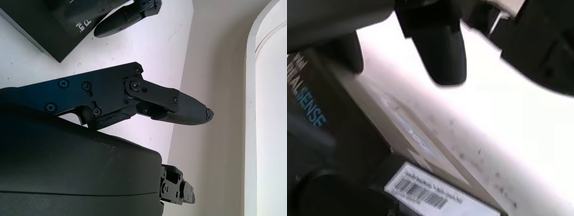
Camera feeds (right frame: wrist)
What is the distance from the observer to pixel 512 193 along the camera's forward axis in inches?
11.12

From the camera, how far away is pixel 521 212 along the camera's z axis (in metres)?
0.267

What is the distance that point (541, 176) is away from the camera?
32.2 centimetres

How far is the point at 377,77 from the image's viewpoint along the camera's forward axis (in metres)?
0.351

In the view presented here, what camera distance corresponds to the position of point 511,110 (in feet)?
1.367

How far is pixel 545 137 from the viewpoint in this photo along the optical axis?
0.390 m

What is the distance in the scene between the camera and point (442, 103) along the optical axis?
1.187 feet

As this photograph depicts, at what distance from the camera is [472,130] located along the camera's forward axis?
34.0 cm
